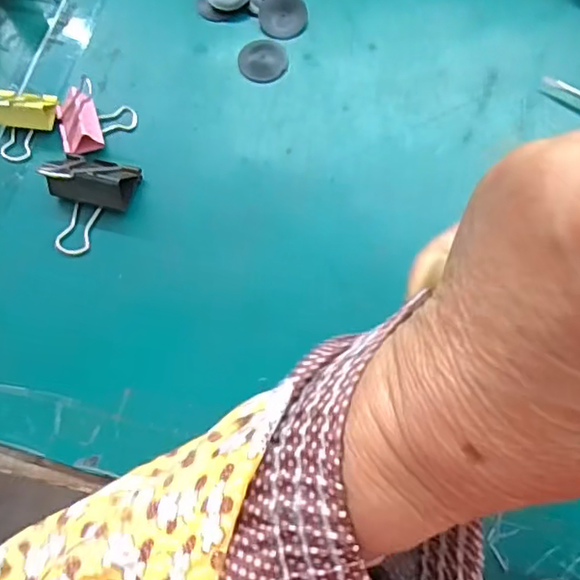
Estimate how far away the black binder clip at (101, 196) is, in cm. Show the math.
Endpoints: (37, 172), (142, 172)
Actual size: about 5.3 cm
Size in pixels = 142 - 37 = 105 px
Focal length: about 570 px
Depth = focal length * actual size / size in pixels = 570 * 5.3 / 105 = 28.8 cm
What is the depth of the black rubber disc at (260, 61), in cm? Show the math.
Endpoints: (237, 61), (288, 61)
Actual size: about 3.0 cm
Size in pixels = 288 - 237 = 51 px
Depth = focal length * actual size / size in pixels = 570 * 3.0 / 51 = 33.5 cm
